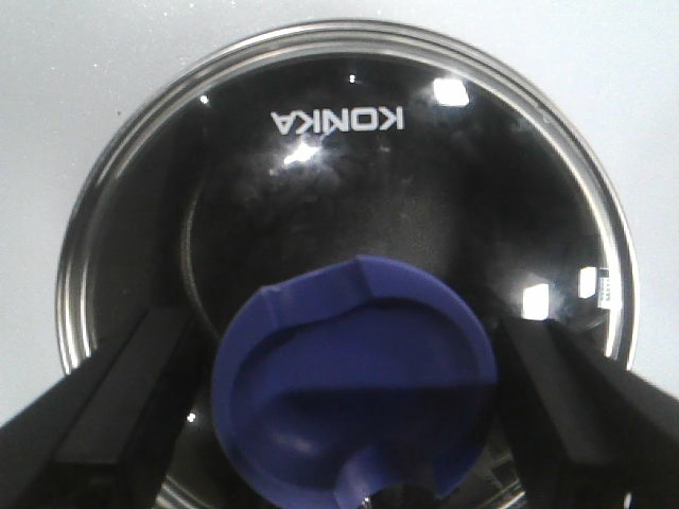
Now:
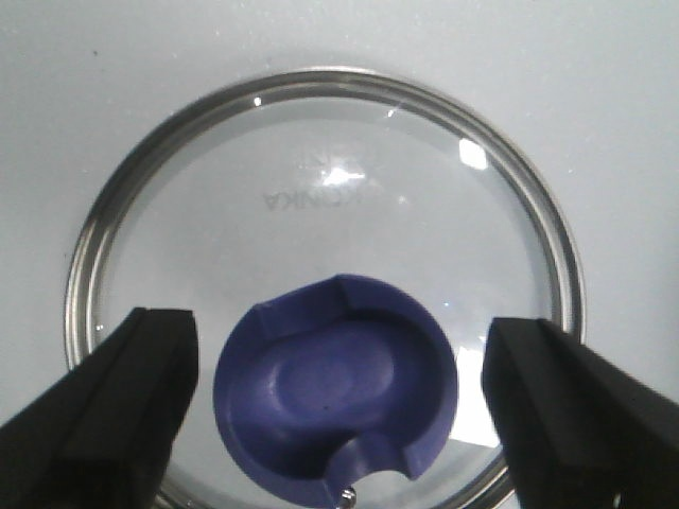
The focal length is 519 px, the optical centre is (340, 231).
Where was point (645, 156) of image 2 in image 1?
[4, 146]
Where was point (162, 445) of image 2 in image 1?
on the gripper
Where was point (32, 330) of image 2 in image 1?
out of view
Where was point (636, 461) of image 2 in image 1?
on the gripper
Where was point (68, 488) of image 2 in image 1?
on the gripper
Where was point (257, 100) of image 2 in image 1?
out of view
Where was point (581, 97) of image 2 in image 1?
out of view
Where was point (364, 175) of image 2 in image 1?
out of view
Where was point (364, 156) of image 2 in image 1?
out of view
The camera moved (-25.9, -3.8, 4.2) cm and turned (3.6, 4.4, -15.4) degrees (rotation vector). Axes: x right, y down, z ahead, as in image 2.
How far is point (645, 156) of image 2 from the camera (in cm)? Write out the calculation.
In image 1: (4, 146)
Lens distortion: small
Without the rotation = (4, 146) rotated by (-3.6, -4.4, 15.4) degrees = (-17, 81)
Parallax in x = -17 − 645 = -662 px
Pixels from centre = -17 − 340 = -357 px
Depth = (focal length × move right − pixels from centre × move ahead) ÷ parallax = (519 × (-25.9) − (-357) × 4.2) ÷ (-662) = (-13442.1 − (-1499.4)) ÷ (-662) = -11942.7 ÷ (-662) = 18.0 cm
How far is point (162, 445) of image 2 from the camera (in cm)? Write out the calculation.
In image 1: it moves with the camera, so can't triangulate
Estimated depth ≈ 8.4 cm
